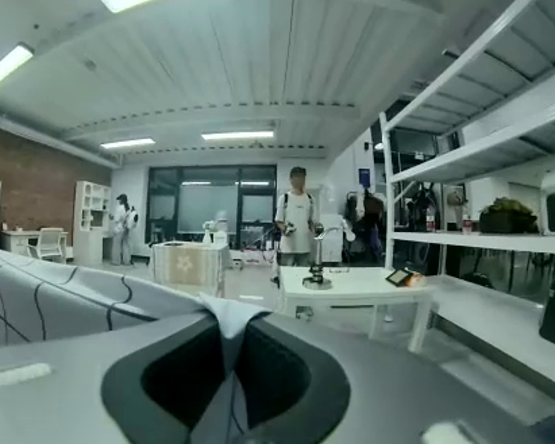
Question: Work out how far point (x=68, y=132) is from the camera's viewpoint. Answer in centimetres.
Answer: 243.6 cm.

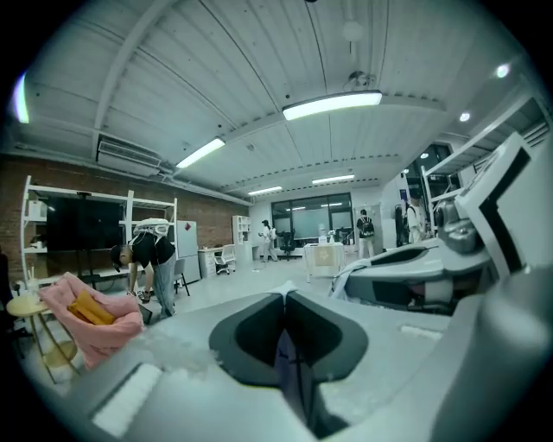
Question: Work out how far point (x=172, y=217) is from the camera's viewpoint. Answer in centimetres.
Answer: 250.0 cm.

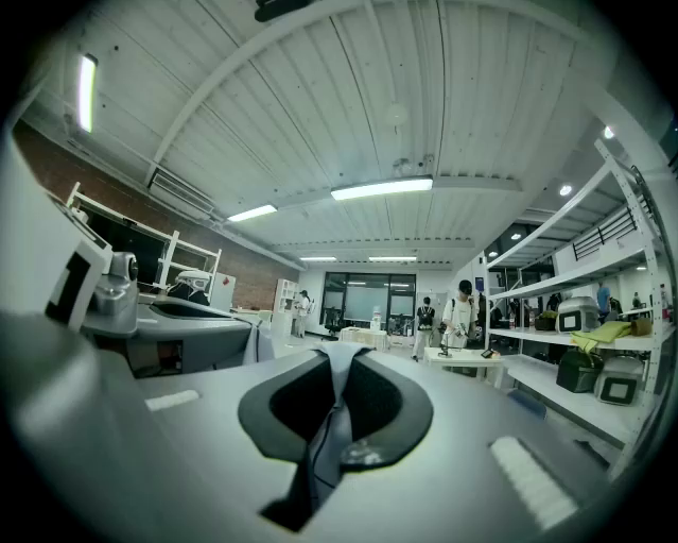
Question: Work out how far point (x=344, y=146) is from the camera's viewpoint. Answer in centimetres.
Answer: 145.4 cm.

